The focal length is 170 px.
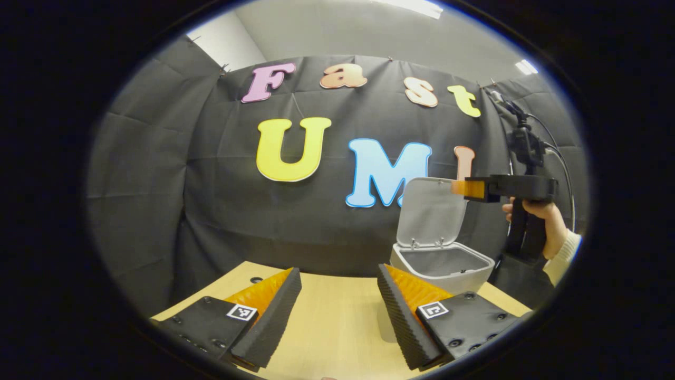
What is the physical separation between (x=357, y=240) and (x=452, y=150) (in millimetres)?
742

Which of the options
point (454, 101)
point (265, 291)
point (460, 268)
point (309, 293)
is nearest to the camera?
point (265, 291)

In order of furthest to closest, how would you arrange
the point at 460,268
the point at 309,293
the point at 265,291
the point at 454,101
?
1. the point at 454,101
2. the point at 309,293
3. the point at 460,268
4. the point at 265,291

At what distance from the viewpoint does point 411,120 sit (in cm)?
74.8

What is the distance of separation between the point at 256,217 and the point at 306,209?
25.7 centimetres

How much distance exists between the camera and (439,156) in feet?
2.452

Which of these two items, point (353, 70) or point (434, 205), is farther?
point (353, 70)

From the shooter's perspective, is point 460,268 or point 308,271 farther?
point 308,271

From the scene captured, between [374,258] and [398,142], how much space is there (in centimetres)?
64.7

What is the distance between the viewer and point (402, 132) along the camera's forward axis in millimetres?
752

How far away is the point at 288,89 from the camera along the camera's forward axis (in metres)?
0.764

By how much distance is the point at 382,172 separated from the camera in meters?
0.739

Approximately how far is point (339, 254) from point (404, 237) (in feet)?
1.266

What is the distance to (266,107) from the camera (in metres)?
0.751

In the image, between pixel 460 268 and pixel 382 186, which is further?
pixel 382 186

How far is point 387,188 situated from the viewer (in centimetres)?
74.0

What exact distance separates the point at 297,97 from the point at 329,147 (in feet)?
1.302

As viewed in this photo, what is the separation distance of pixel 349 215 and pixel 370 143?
15.07 inches

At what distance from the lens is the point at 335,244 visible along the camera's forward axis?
742 millimetres

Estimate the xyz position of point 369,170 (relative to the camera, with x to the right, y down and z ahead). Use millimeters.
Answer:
(142, -121, 741)

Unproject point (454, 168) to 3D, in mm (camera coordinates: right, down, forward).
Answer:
(627, -157, 744)

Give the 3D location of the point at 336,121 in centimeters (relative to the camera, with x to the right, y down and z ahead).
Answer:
(-0.6, -40.4, 76.2)

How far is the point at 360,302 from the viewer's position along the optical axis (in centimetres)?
50.8
